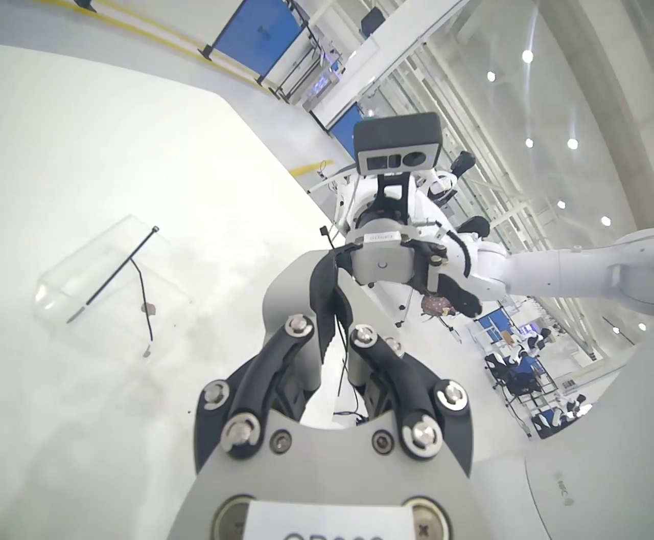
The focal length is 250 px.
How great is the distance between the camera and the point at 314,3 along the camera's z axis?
3.475m

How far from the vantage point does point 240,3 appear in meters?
2.477

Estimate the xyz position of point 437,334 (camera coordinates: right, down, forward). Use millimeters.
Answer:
(1527, 916, 3496)

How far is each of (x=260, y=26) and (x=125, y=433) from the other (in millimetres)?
4255

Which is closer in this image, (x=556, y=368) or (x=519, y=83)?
(x=519, y=83)

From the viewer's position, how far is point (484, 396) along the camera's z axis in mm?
3486

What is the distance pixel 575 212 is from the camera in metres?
4.177

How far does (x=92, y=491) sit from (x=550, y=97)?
5396 mm

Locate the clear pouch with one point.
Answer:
[101, 275]

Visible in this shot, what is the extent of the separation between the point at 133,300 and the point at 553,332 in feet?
21.339

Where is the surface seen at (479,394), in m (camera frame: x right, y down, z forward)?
(2.117, 1.764, 3.395)

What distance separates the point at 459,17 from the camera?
3454mm

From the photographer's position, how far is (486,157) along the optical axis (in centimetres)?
452.7

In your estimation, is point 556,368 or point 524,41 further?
point 556,368

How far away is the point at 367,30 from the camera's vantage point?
3489 mm

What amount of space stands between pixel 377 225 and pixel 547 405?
574.6 cm

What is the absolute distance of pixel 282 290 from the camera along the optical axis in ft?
0.313

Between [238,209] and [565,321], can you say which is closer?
[238,209]
